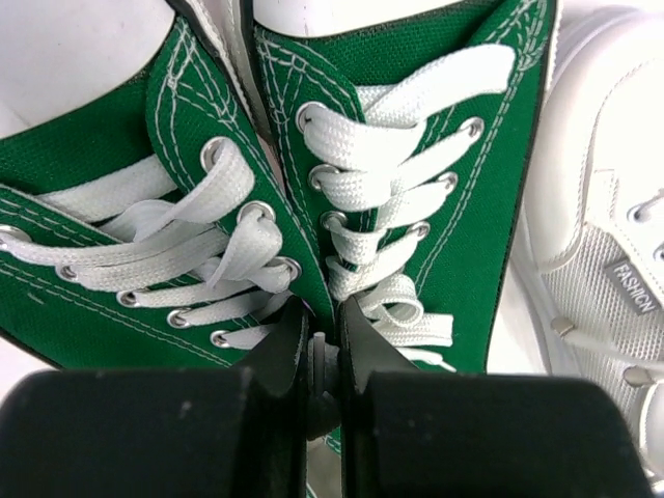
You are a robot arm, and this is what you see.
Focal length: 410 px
> Camera distance of the spot at pixel [609, 209]? In mm, please.
Roughly 165 mm.
> does the camera sit more than 300 mm from the spot at pixel [642, 360]
True or false?
False.
> Determine the distance from the white sneaker at [612, 239] to the green sneakers at [436, 156]. In mm, please.
Roughly 100 mm.
> I need to know if the spot at pixel [105, 358] is closer than 67 mm to the camera. True or false?
False.
> Which is nearer in depth, the white sneaker at [612, 239] or the green sneakers at [436, 156]?
The green sneakers.
> How far does the spot at pixel [313, 351] lie from the point of view of this shot? In mm, please.
Roughly 110 mm.
> What's the as-the-crow-flies distance from the spot at pixel [192, 161] to the spot at pixel [592, 268]? In mm, please.
Roughly 169 mm.
> How far is the spot at pixel [592, 268] from where the picture was taken? In mm, please.
Roughly 177 mm.
